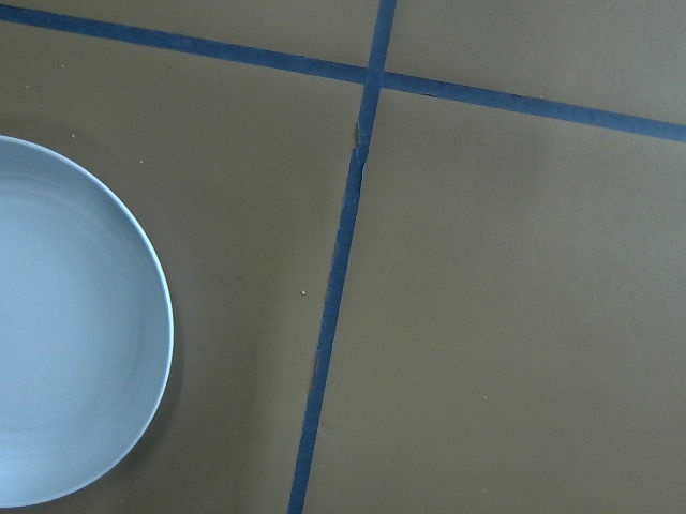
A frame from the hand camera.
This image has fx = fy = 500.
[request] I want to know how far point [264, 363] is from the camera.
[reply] 32.6 centimeters
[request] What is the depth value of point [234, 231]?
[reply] 31.8 centimeters
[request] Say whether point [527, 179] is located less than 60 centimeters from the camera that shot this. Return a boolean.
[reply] true
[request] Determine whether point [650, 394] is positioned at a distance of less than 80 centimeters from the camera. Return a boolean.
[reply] true
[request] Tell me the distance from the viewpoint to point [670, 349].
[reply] 32.4 centimeters
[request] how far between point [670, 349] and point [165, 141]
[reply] 35.3 centimeters
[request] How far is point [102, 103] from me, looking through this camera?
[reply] 31.1 centimeters
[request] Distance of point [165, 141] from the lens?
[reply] 31.3 centimeters
